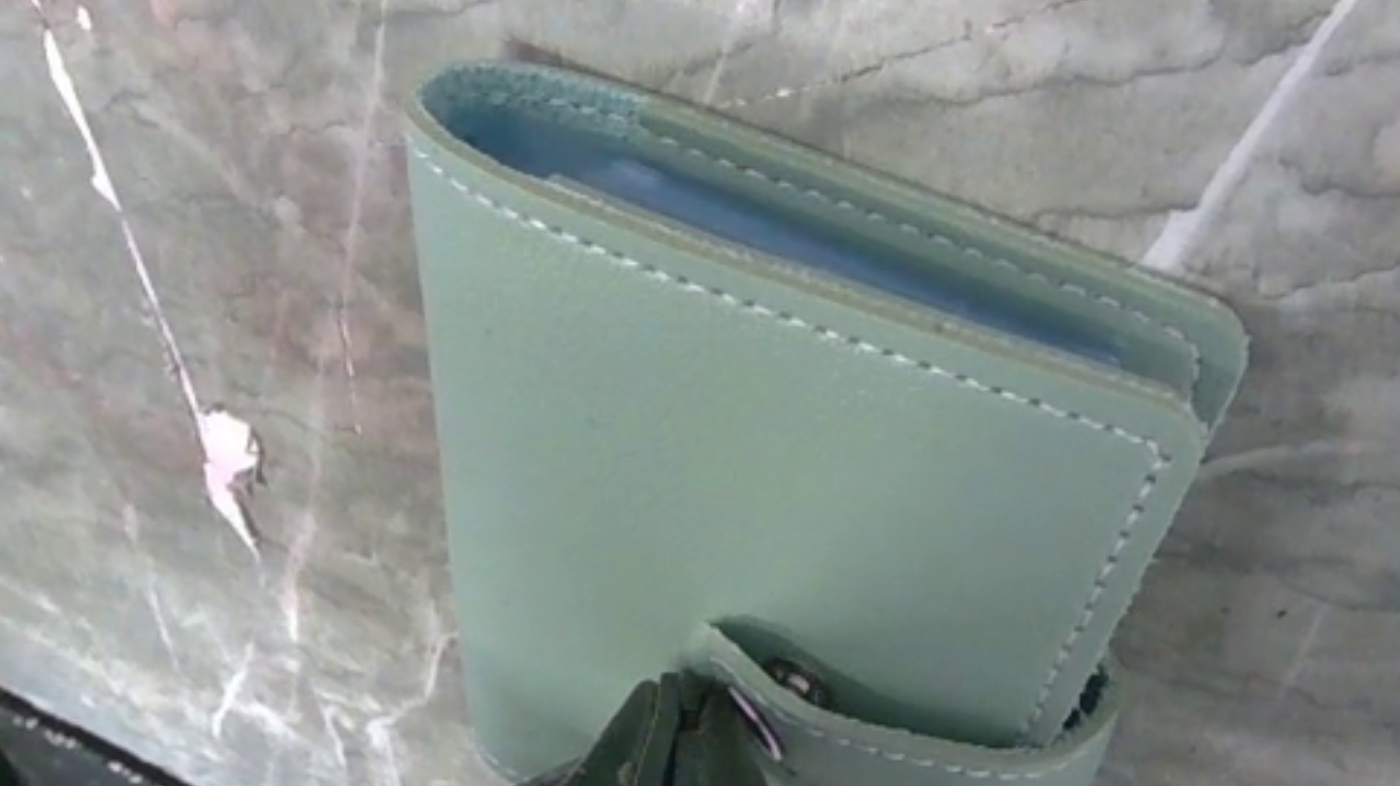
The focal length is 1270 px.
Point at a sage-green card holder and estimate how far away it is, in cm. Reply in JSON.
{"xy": [825, 414], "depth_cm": 11.1}
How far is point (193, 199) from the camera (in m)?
0.160
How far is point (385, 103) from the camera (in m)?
0.134
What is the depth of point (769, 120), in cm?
11.4
